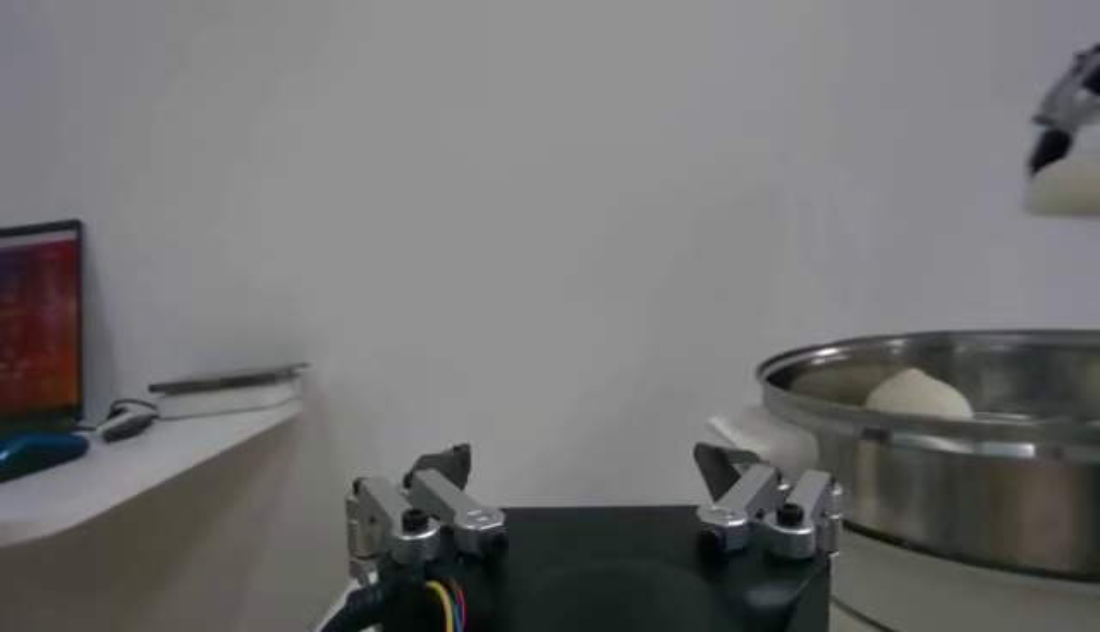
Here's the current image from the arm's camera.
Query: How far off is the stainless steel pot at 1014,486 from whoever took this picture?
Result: 25.8 cm.
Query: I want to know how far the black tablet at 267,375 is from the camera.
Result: 60.7 cm.
